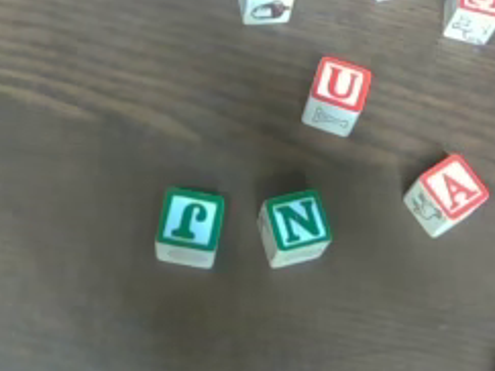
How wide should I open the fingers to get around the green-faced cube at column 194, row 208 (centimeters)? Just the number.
2.9

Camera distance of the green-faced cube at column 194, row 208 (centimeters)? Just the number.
33.3

